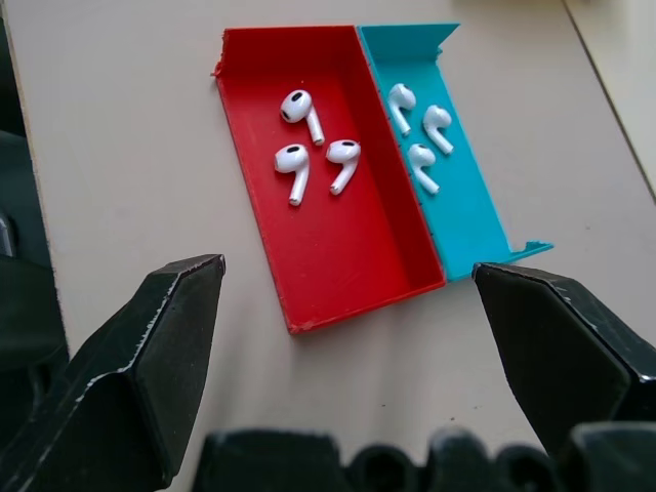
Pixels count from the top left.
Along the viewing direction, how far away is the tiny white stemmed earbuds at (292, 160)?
8.0 inches
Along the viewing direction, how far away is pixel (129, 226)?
7.3 inches
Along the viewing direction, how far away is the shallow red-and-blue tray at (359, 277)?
8.2 inches
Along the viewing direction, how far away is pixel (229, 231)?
7.8 inches
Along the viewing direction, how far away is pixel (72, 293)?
6.7 inches
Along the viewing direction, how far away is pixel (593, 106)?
12.4 inches
